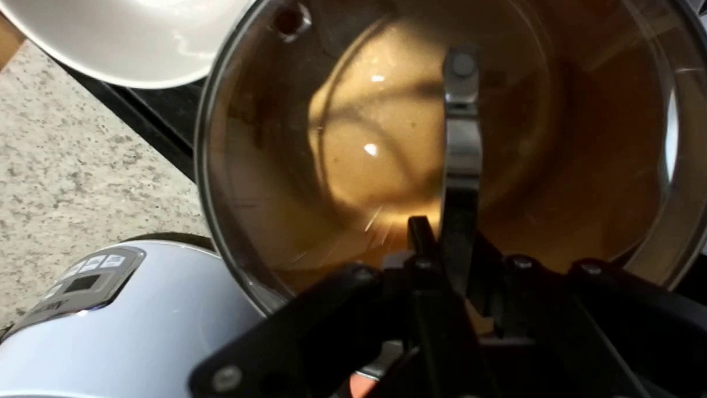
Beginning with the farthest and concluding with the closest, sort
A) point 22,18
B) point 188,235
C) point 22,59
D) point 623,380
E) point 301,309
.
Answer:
point 188,235, point 22,59, point 22,18, point 301,309, point 623,380

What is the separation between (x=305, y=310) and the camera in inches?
4.13

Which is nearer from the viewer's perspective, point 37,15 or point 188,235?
point 37,15

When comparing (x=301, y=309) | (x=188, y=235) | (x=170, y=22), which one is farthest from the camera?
(x=188, y=235)

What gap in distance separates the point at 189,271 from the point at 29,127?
0.20 metres

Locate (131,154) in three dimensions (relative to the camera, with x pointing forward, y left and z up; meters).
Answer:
(0.414, 0.212, 0.043)

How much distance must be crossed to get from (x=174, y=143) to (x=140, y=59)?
106 millimetres

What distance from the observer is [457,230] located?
14.6 centimetres

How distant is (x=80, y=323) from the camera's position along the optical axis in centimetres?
33.4

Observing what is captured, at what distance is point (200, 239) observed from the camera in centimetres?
45.7

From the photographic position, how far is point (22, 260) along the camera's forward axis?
0.49m

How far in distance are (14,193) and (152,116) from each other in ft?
0.72

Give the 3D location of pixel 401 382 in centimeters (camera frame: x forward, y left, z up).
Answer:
(8.5, -1.0, -3.7)

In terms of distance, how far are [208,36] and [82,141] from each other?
0.735 feet

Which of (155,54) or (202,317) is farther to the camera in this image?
(202,317)

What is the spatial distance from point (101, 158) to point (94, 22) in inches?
7.74

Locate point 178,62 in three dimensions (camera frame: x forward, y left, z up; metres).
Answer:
(0.254, 0.104, 0.081)

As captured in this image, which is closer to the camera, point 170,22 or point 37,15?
point 37,15

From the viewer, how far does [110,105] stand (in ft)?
1.10

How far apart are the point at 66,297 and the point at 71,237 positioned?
13.1 cm

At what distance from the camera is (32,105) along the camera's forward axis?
1.292 feet

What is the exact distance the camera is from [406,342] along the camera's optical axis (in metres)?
0.12

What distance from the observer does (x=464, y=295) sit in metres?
0.15
